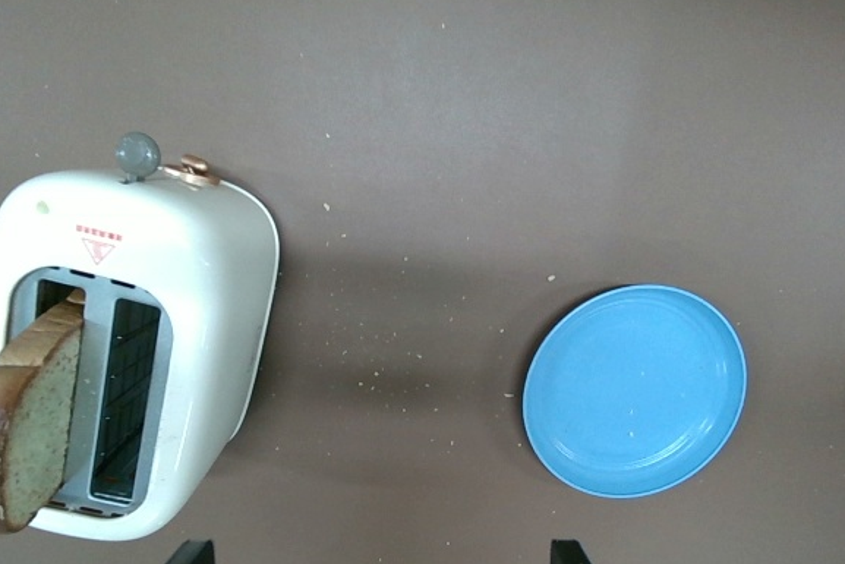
[request] Answer farther or closer: relative to the camera, which way must the blue plate near (639,378) move to reach the toaster?
[reply] closer
[request] Gripper needs clearance from the toaster. Right or left?
[reply] right
[request] which way must the blue plate near (639,378) travel sideways to end up centred in the photo?
[reply] left
[request] Which side is the toaster on compared to the slice in the image, right or left?
[reply] right
[request] Okay, so there's the slice. Is the blue plate near (639,378) closer to the camera than that, or farther?
[reply] farther
[request] As seen in the frame, should the blue plate near (639,378) be carried up or down to reach the toaster?
[reply] up
[request] in the photo, does the toaster have to go down or up to get to the slice?
[reply] down
